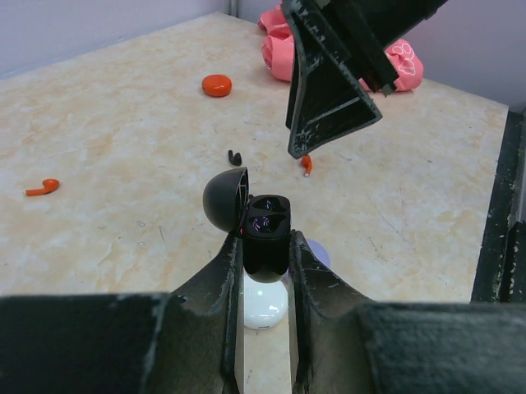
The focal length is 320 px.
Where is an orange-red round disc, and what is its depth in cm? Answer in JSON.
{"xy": [216, 85], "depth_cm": 51.2}
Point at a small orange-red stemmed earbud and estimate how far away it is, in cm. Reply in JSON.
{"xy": [50, 185], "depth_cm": 34.7}
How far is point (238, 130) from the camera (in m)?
0.46
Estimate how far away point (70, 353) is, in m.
0.03
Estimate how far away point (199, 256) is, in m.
0.31
